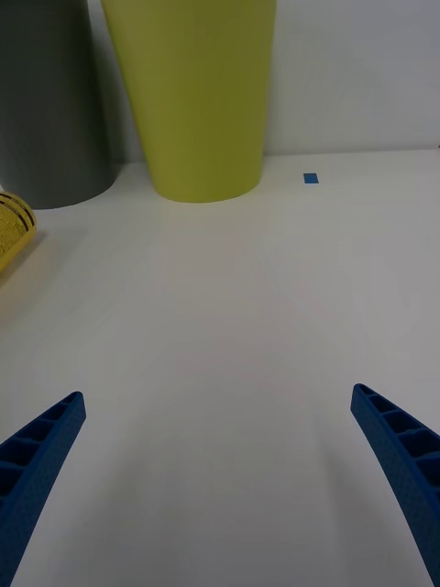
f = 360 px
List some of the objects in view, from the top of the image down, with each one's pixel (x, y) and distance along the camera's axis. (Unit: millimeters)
- yellow-green cup: [195, 73], 367 mm
- dark gray cylinder: [54, 150], 452 mm

